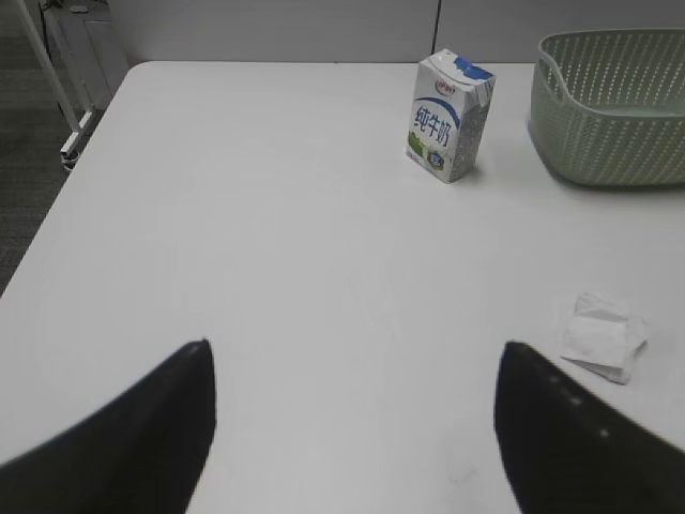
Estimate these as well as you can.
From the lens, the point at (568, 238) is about 47.2 cm away.
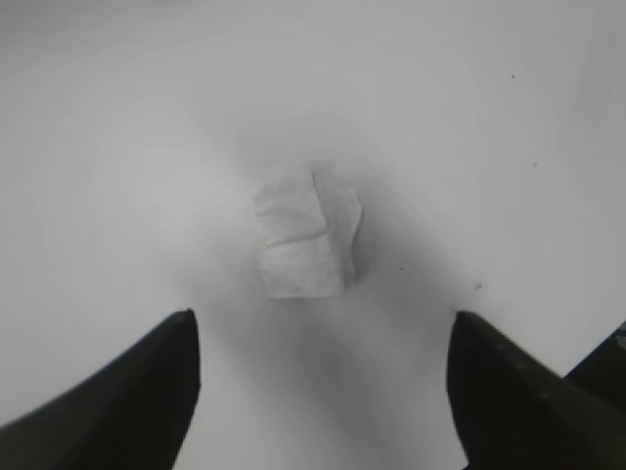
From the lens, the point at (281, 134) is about 25.9 cm away.
